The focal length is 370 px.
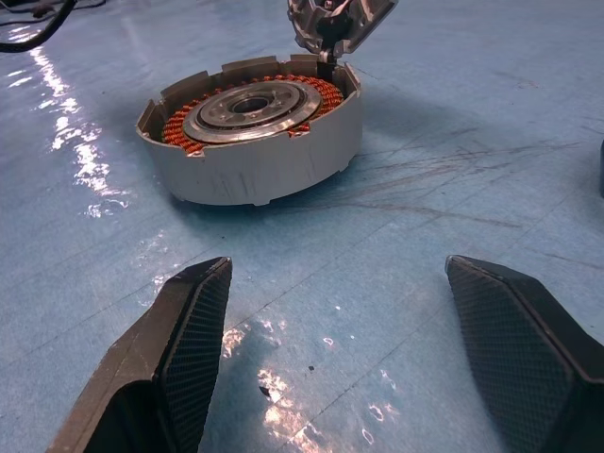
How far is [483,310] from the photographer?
86 mm

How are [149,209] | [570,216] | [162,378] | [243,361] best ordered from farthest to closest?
[149,209] → [570,216] → [243,361] → [162,378]

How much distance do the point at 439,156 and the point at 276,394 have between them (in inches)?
4.73

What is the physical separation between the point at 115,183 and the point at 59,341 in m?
0.090

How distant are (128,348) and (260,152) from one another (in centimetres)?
7.7

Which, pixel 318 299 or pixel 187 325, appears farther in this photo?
pixel 318 299

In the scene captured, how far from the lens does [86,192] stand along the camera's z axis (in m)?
0.182

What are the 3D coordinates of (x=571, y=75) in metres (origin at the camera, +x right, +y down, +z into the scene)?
(0.149, -0.083, 0.200)

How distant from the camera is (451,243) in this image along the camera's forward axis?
12.5 centimetres

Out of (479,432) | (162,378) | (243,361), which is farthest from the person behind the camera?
(243,361)

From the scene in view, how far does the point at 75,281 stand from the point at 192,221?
0.048m

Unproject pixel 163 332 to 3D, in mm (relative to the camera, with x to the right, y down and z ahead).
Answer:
(-24, 19, 66)

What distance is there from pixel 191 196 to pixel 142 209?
3.6 centimetres

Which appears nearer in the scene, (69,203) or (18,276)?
(18,276)

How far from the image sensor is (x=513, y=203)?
0.134 meters

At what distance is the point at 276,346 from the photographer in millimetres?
106

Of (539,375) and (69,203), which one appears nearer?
(539,375)

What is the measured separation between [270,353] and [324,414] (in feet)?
0.074

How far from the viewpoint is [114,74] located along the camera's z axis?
32.6cm

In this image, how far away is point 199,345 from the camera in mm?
76

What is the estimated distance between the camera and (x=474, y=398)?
8.8 centimetres

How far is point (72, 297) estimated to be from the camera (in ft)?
0.428

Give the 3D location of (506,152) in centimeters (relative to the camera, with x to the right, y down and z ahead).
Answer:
(8.8, -3.2, 15.6)
